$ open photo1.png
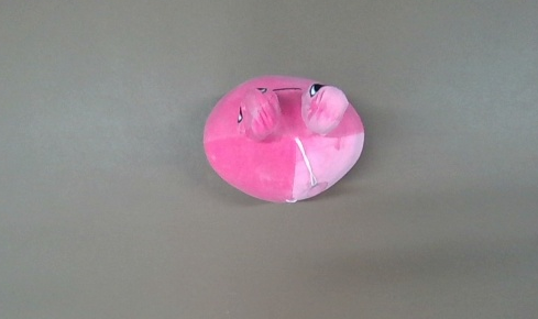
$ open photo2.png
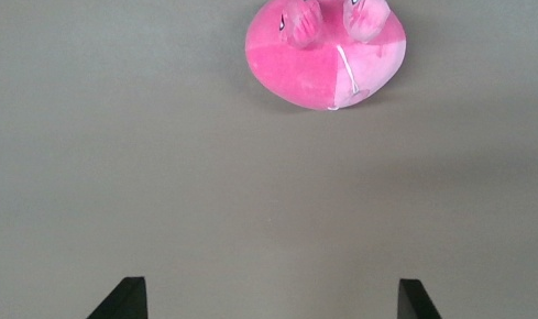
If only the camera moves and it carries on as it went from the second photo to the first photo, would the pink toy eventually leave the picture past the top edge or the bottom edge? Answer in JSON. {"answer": "the bottom edge"}
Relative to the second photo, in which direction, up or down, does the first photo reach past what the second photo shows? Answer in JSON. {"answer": "up"}
